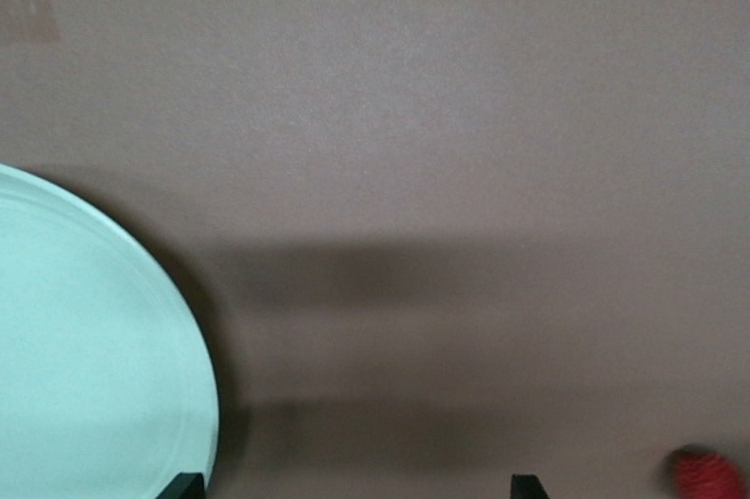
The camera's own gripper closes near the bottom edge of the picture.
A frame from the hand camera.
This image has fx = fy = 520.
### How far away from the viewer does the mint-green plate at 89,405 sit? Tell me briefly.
Estimated at 0.224 m.

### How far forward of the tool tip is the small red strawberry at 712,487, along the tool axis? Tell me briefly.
It's 0.074 m.

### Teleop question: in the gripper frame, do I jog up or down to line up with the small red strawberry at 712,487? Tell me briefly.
Move down.

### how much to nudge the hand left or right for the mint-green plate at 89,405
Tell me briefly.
Approximately 0.122 m left.

